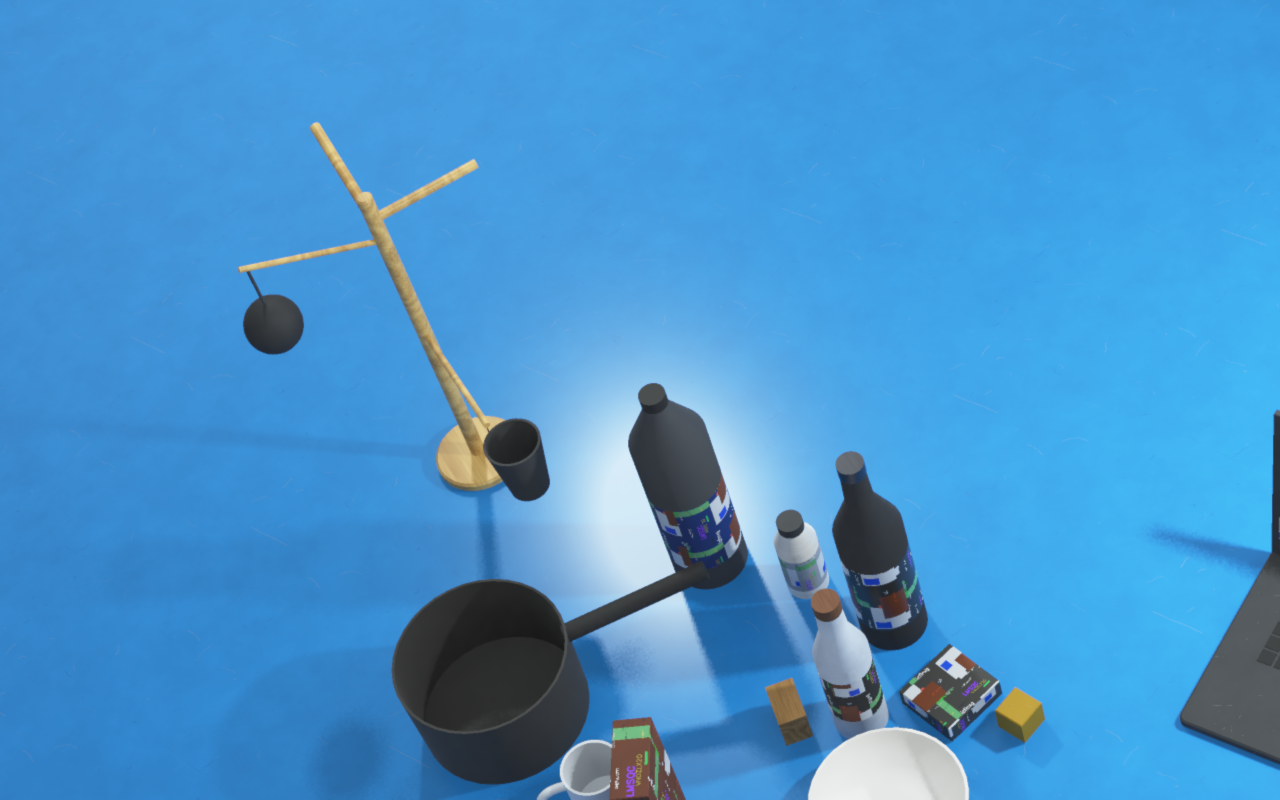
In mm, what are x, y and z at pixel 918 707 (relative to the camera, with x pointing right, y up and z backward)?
(300, -331, -2984)

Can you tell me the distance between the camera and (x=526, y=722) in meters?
2.992

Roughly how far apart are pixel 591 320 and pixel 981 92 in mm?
584

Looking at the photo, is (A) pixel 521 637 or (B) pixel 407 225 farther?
(B) pixel 407 225

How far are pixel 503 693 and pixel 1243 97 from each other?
3.892 ft

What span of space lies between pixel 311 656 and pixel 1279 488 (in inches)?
44.13

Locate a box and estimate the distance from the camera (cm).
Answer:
(950, 692), 298.2 cm

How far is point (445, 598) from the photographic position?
10.199 feet

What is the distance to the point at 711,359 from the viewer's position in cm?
337.6

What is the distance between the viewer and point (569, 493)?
129.88 inches

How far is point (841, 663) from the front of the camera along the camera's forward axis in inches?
113.75

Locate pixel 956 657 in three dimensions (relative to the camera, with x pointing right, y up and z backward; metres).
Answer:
(0.343, -0.279, -3.007)

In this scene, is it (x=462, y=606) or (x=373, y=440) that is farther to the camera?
(x=373, y=440)

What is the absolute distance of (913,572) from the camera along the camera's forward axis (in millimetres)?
2993

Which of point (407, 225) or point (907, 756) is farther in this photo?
point (407, 225)

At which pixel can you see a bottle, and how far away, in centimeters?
(877,561), 292.9 centimeters

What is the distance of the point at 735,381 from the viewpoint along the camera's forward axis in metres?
3.346

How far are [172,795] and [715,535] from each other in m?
0.689

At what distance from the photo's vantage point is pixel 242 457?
3449 mm
